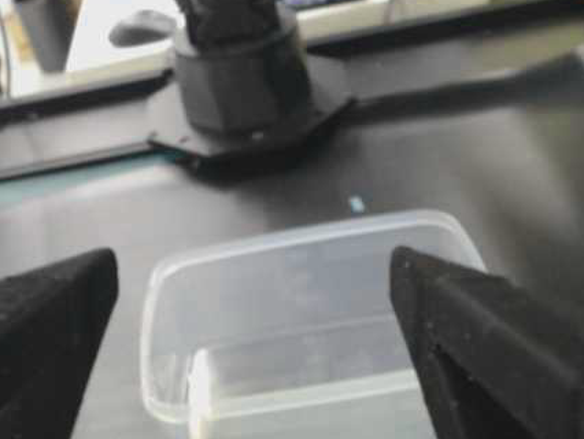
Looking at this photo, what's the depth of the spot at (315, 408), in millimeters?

roughly 470 mm

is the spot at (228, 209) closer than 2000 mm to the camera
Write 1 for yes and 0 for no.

1

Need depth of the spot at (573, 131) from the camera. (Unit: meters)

roughly 0.738 m

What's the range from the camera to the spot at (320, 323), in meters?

roughly 0.593 m

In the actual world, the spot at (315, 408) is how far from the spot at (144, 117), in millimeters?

roughly 485 mm

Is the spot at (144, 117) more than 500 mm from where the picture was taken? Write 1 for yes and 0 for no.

1

